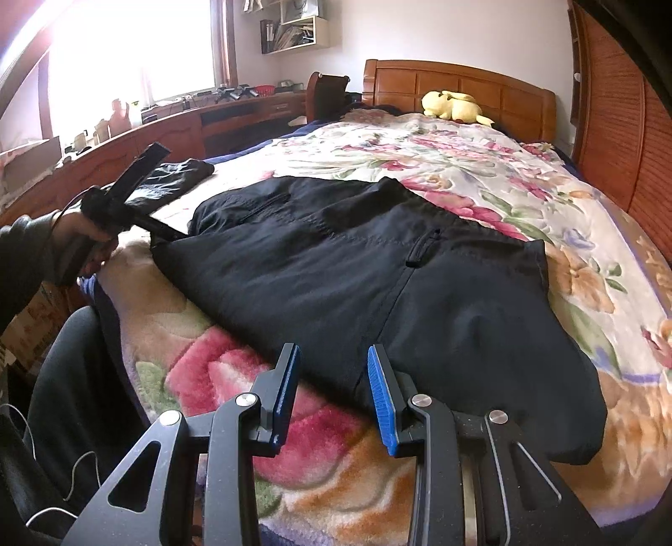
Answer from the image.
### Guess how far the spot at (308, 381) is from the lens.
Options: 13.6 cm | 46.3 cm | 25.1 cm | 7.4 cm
13.6 cm

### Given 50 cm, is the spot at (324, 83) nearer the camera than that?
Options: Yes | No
No

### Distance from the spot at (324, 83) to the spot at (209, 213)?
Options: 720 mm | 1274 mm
1274 mm

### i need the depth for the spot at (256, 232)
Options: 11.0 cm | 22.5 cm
22.5 cm

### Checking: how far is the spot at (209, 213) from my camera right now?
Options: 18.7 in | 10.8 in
10.8 in

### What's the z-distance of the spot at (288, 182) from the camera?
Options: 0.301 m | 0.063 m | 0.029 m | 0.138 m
0.301 m

